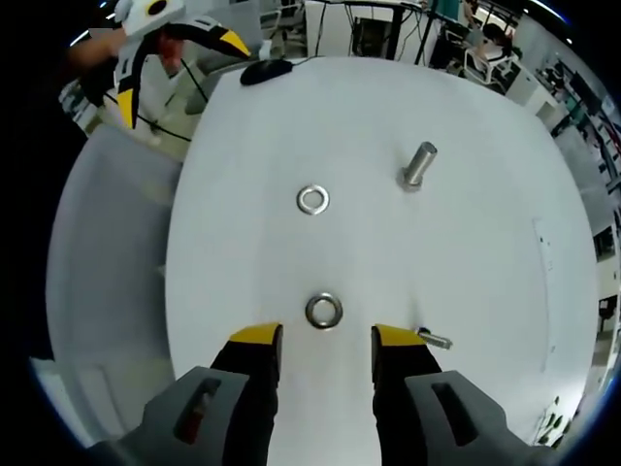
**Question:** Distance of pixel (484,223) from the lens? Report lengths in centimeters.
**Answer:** 20.8 centimeters

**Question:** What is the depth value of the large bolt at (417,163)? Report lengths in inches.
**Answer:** 7.2 inches

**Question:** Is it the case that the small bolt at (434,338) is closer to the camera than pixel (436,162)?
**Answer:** yes

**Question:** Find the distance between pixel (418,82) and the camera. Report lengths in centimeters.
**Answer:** 30.6 centimeters

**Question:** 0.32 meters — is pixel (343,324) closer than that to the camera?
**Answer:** yes

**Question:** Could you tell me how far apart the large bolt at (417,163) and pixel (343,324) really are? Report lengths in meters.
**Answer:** 0.175 meters

